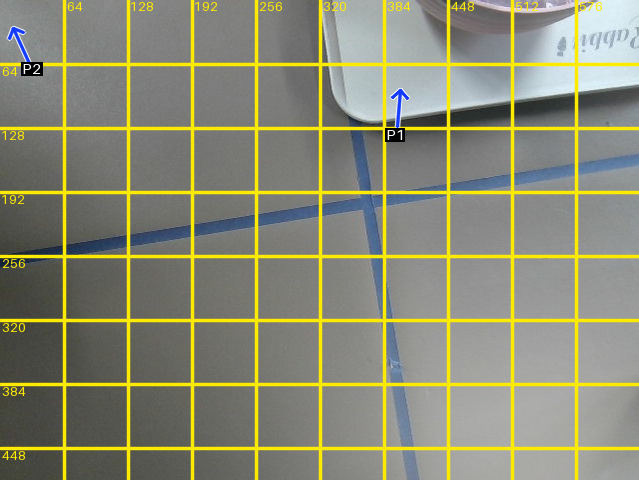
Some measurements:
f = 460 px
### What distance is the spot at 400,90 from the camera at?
approximately 38.1 cm

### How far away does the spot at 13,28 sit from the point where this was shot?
approximately 39.8 cm

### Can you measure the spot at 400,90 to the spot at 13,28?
approximately 33.6 cm

